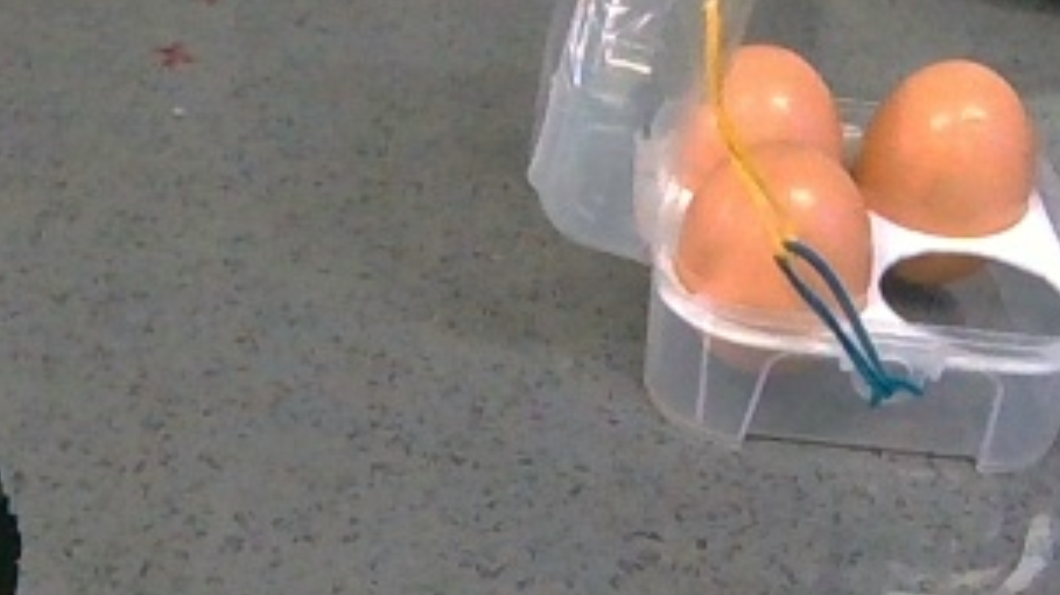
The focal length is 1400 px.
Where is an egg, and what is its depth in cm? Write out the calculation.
Pixel: (946, 152)
Edges: (862, 148), (1037, 148)
Size in the image = 1037 − 862 = 175 px
True size ≈ 4.1 cm
Depth = focal length × true size / size in the image = 1400 × 4.1 / 175 = 32.8 cm
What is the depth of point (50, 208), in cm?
38.5
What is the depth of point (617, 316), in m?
0.35
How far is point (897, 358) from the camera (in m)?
0.29
